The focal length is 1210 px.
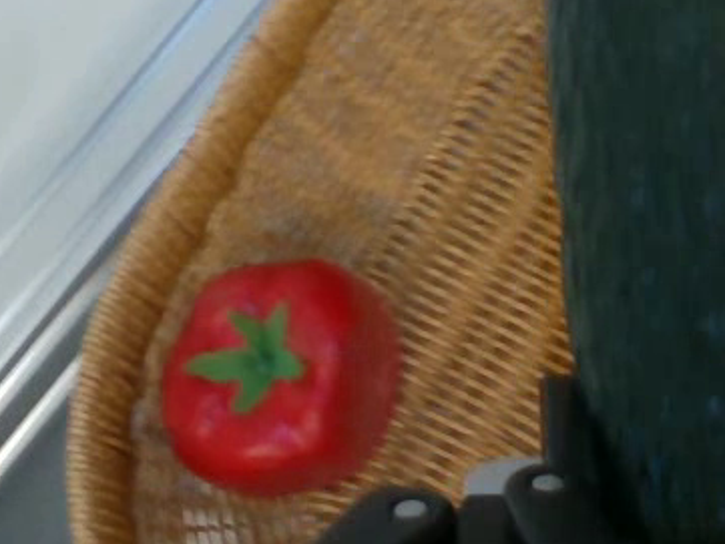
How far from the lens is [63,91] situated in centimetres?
57.2

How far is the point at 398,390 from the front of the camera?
417mm

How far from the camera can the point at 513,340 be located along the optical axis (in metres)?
0.412

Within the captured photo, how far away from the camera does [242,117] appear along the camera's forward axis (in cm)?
41.8

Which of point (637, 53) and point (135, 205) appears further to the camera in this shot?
point (135, 205)

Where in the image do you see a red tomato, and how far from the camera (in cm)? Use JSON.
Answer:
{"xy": [280, 374], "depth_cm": 37.8}

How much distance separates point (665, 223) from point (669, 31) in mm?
24

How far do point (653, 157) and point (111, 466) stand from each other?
0.942 feet

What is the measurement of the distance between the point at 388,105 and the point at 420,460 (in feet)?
0.431

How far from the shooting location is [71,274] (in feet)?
1.797

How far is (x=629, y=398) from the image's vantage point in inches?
5.82

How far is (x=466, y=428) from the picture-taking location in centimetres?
40.8

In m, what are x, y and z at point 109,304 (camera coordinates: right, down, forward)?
(-0.082, 0.010, 0.406)

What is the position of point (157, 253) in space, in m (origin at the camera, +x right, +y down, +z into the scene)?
(-0.068, -0.006, 0.413)

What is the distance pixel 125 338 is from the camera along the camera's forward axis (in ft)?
1.343

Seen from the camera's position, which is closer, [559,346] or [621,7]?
[621,7]

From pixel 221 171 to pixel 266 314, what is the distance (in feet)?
0.202

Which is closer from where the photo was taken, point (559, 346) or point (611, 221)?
point (611, 221)
